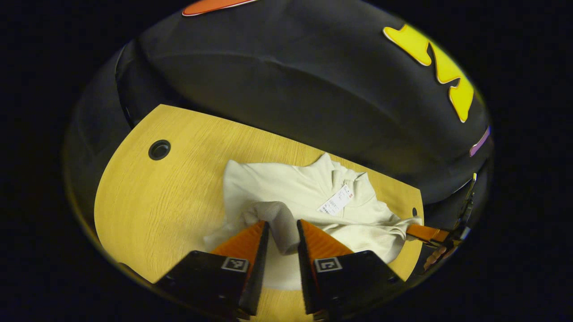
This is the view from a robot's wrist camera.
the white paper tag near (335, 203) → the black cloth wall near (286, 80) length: 30.7 centimetres
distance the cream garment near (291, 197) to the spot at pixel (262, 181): 6.6 centimetres
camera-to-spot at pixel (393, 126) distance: 25.2 centimetres
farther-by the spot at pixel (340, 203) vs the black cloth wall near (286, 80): 7.8 centimetres
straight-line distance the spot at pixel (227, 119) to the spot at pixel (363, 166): 43.1 centimetres
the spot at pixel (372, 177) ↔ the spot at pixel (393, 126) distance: 22.1 centimetres
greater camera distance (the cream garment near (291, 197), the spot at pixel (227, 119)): The spot at pixel (227, 119)
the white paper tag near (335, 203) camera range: 29.7 centimetres
